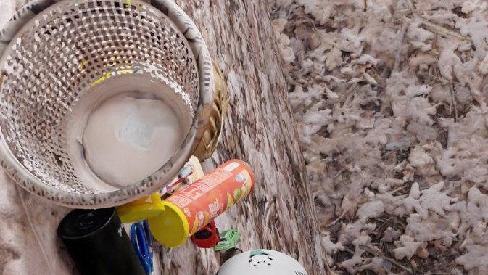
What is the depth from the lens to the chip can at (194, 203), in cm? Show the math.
Opposite edges: (153, 236), (254, 175)
Actual size parallel to the image plane ≈ 18.7 cm
Size in pixels = sqrt((254 - 153)^2 + (236 - 175)^2) = 118 px
Focal length ≈ 670 px
Depth = focal length * actual size / size in pixels = 670 * 18.7 / 118 = 106.2 cm
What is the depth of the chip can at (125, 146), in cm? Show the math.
Opposite edges: (131, 88), (131, 223)
Actual size parallel to the image plane ≈ 17.2 cm
Size in pixels = 223 - 88 = 135 px
Depth = focal length * actual size / size in pixels = 670 * 17.2 / 135 = 85.4 cm
